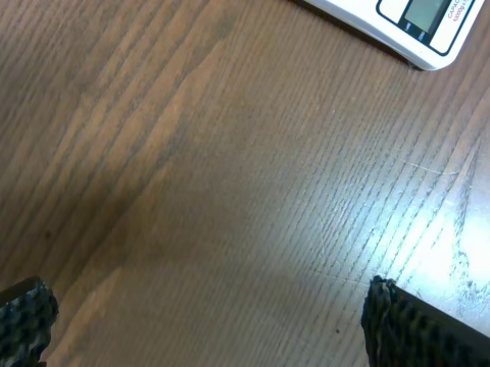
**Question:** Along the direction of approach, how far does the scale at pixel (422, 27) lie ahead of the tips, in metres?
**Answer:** 0.152m

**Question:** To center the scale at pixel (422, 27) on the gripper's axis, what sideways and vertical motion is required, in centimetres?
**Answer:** 12.9cm to the right and 7.0cm up

